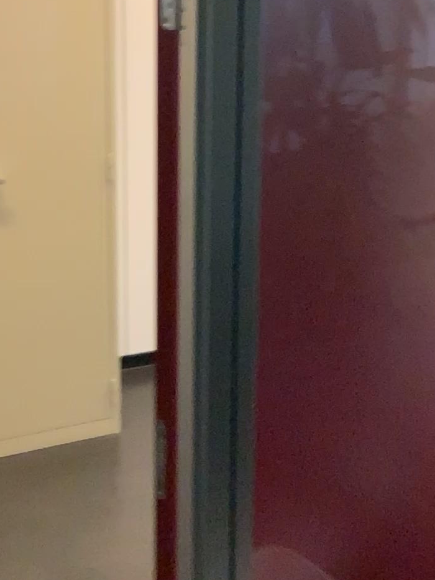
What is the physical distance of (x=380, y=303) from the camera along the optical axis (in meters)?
2.13

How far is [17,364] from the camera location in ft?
10.8

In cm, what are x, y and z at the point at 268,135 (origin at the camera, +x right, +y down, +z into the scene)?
(8, -24, 153)

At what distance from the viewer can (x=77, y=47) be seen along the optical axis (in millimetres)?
3099

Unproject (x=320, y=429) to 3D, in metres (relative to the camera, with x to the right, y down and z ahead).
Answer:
(0.21, 0.28, 2.09)

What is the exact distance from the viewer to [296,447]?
6.76 ft

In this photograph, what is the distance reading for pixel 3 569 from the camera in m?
2.73

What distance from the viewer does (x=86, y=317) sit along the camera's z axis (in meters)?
3.39

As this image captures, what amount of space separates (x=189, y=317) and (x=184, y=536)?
0.37 m

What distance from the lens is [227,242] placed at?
5.33 feet

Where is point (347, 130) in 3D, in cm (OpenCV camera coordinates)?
(25, -31, 193)

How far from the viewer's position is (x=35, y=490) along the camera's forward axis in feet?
10.3

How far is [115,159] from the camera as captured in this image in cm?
375
